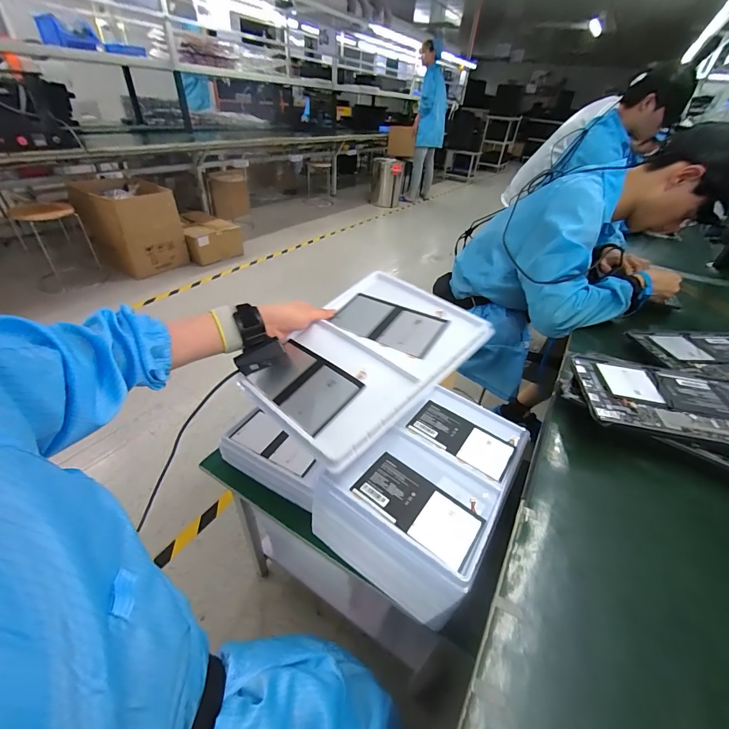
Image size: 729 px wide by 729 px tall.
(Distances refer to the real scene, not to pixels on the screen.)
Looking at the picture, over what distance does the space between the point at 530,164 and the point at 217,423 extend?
2.370 meters

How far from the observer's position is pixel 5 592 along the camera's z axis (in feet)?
0.565

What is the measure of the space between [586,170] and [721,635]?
3.211 ft

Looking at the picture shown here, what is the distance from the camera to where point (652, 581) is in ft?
1.154

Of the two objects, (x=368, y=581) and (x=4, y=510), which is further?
(x=368, y=581)

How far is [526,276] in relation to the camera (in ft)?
2.623

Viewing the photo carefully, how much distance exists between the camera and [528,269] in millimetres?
792

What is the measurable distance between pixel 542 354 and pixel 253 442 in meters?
0.849

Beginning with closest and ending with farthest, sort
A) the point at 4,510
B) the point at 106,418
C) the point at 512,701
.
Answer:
the point at 4,510, the point at 512,701, the point at 106,418

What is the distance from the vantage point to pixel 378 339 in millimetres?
527

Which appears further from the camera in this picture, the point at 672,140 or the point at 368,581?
the point at 672,140

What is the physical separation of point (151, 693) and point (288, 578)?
2.813 feet

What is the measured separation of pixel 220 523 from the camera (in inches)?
43.22

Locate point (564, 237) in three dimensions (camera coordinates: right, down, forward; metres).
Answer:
(0.435, -0.276, 0.746)

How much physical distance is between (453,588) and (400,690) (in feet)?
1.898

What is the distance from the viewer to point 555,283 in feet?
2.472

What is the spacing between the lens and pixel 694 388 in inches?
21.17

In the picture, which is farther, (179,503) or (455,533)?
(179,503)

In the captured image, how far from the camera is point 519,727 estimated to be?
0.263 meters

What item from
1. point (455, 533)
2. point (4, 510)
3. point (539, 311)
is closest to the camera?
point (4, 510)

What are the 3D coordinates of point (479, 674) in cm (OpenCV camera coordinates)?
(9.4, 25.5, 28.3)

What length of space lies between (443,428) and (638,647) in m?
0.355

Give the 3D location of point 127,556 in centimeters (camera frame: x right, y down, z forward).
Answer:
(-17.2, 13.9, 24.9)
